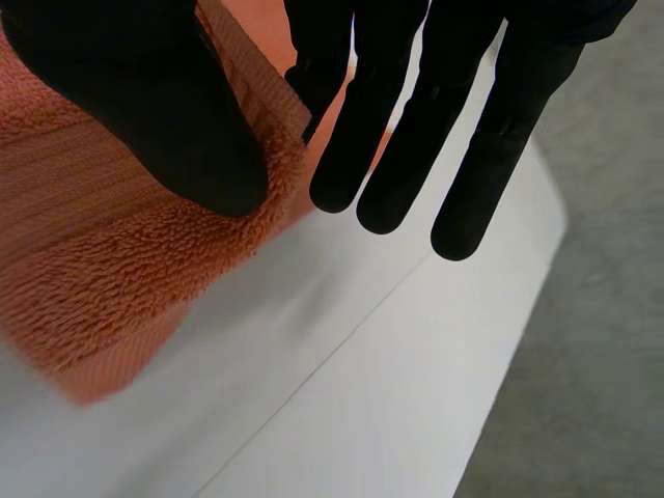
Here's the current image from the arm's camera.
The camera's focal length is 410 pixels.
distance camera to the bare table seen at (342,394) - 21 cm
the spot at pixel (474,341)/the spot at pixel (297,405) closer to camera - the spot at pixel (297,405)
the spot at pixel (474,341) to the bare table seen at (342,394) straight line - 15 cm
